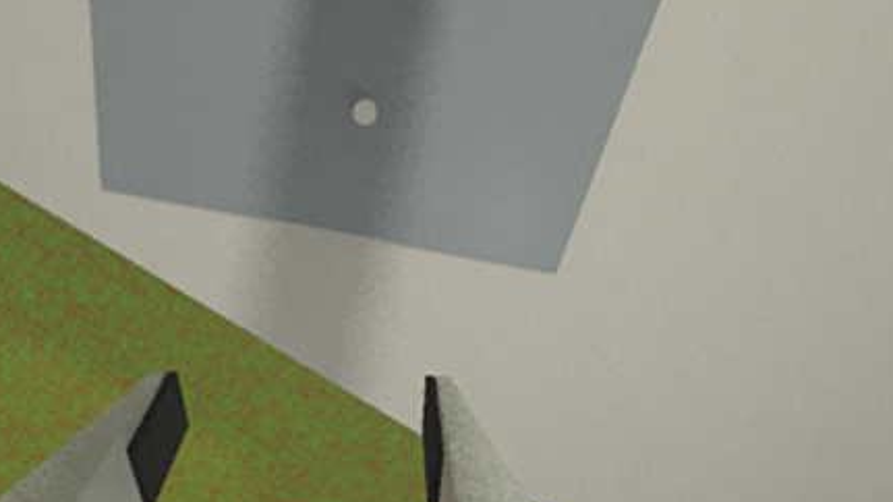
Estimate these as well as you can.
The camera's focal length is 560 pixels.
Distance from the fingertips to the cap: twenty-eight centimetres.
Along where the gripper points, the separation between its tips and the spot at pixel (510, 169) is twenty-nine centimetres.
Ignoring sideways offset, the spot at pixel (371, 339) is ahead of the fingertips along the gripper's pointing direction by twenty-nine centimetres.
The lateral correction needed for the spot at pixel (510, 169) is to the right.
